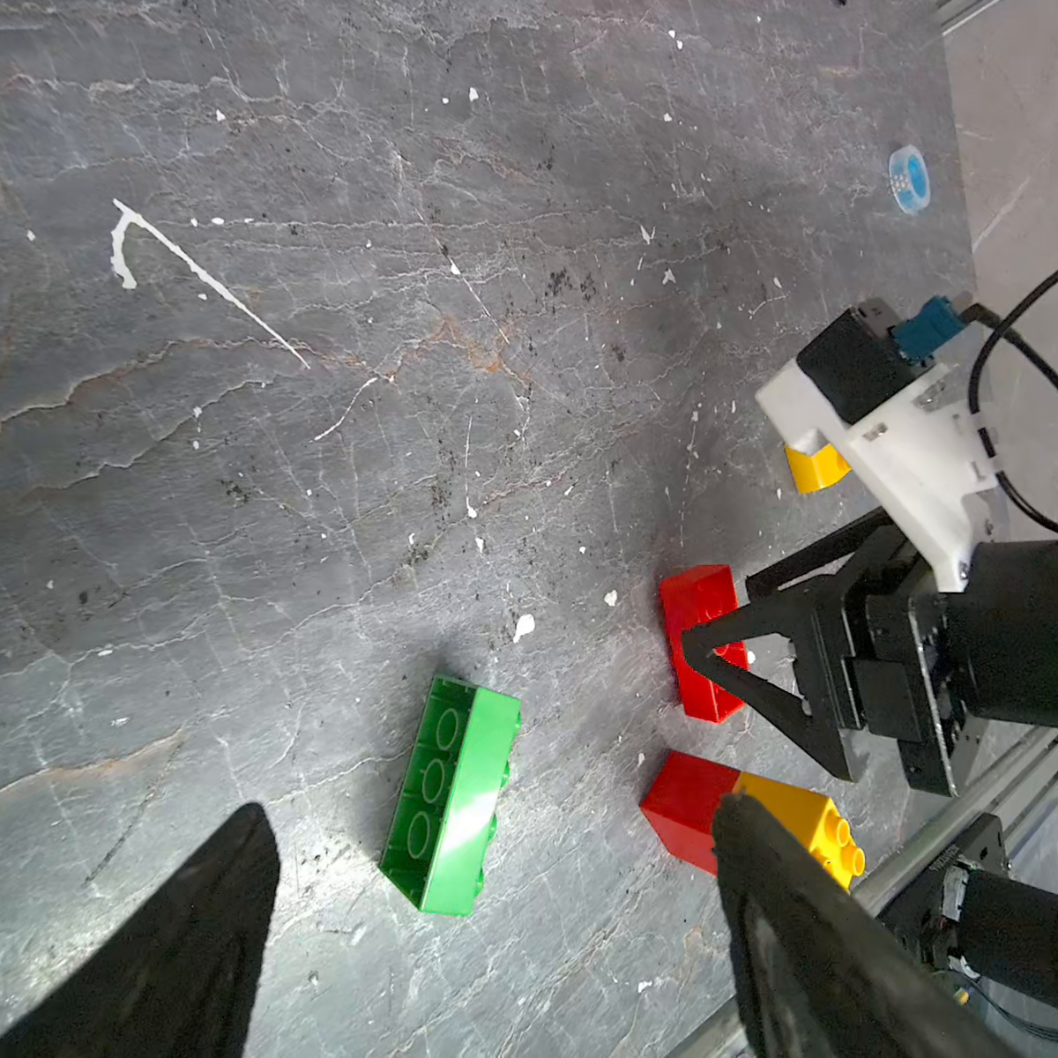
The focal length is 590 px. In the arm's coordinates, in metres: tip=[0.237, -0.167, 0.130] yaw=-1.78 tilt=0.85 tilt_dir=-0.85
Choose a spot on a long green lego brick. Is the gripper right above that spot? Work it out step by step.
Long green lego brick: pixel (468, 729)
Where the gripper would land: (294, 729)
Gap right in the picture ~ 0.047 m
Gap up in the picture ~ 0.000 m
Picture right, in the arm's axes = (cos(yaw), sin(yaw)) = (cos(-1.78), sin(-1.78)) = (-0.208, -0.978)
Picture up, in the arm's axes = (-sin(yaw), cos(yaw)) = (0.978, -0.208)
Move = gap right * picture right + gap up * picture up = 0.047 * (-0.208, -0.978) + 0.000 * (0.978, -0.208) = (-0.010, -0.046) m
Target = tip + move = (0.237, -0.167) + (-0.010, -0.046) = (0.227, -0.213) m
Distance to move = sqrt((-0.010)**2 + (-0.046)**2) = 0.047 m
Lined up (within 0.02 m)? 0.047 >= 0.02, so no
